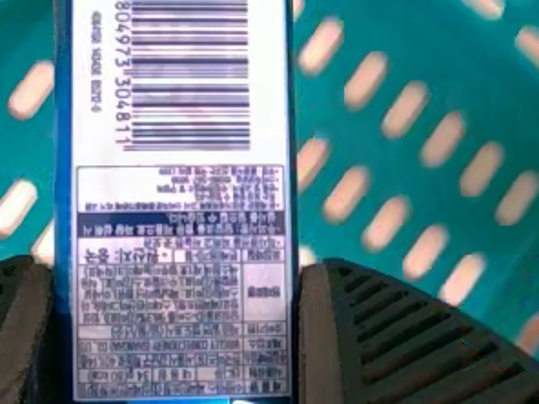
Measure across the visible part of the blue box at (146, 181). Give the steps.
Real size: about 3.9 cm
Endpoints: (55, 183), (292, 180)
Size in pixels = sqrt((292 - 55)^2 + (183 - 180)^2) = 237 px
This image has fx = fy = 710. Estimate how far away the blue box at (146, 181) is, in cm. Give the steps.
Depth = focal length * real size / size in pixels = 710 * 3.9 / 237 = 11.7 cm
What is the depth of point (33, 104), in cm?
24.3
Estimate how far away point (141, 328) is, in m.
0.116
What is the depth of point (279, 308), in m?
0.117
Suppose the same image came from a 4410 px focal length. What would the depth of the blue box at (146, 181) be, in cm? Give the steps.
Depth = focal length * real size / size in pixels = 4410 * 3.9 / 237 = 72.6 cm
